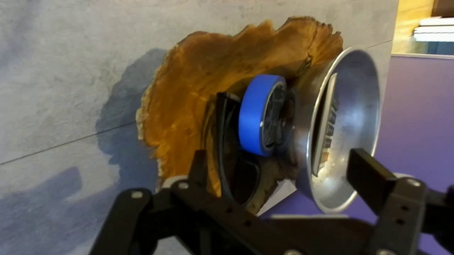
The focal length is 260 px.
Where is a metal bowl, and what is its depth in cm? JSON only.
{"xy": [322, 182], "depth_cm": 35.9}
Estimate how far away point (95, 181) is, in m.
0.253
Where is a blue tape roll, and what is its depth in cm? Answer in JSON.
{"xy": [264, 83], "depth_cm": 28.2}
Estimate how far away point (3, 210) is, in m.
0.213
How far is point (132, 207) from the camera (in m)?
0.099
